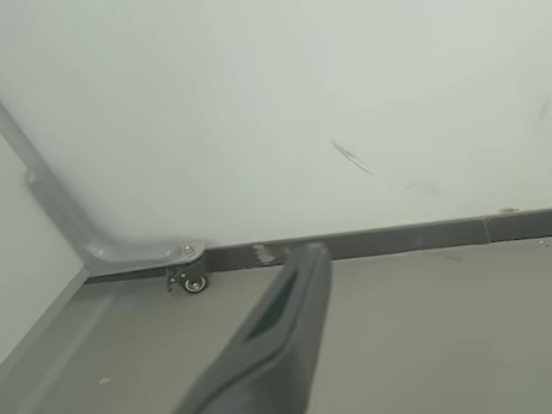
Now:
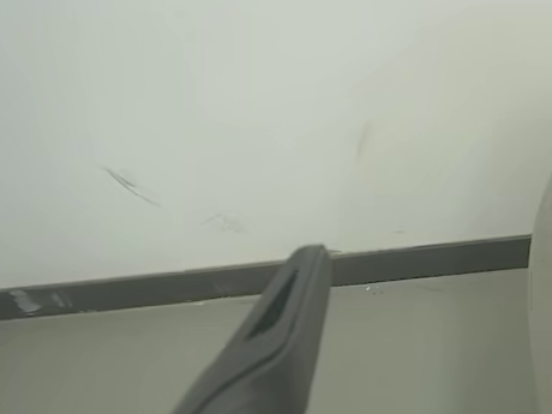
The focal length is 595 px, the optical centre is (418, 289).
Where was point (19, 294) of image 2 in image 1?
[260, 248]
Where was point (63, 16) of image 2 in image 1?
[316, 24]
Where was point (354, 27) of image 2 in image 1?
[548, 17]
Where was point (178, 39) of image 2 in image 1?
[403, 37]
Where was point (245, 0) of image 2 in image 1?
[460, 2]
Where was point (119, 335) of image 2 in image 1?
[336, 280]
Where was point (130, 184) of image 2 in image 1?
[352, 156]
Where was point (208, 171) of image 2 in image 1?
[415, 143]
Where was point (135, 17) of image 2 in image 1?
[371, 22]
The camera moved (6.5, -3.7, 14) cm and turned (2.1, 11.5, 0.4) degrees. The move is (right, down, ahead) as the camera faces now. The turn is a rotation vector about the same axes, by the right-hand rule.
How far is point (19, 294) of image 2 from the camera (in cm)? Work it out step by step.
Same point in image 1: (260, 248)
Lens distortion: small
Without the rotation = (260, 248) rotated by (-2.1, -11.5, -0.4) degrees = (123, 269)
Shift in x = 123 − 19 = 104 px
Pixels from centre = 123 − 418 = -295 px
Depth = (focal length × move right − pixels from centre × move ahead) / shift = (595 × 6.5 − (-295) × 14) / 104 = (3867.5 − (-4130)) / 104 = 7997.5 / 104 = 76.9 cm
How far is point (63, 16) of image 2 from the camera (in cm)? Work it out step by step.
Same point in image 1: (316, 24)
Lens distortion: too large to triangulate
Estimated depth ≈ 54.3 cm
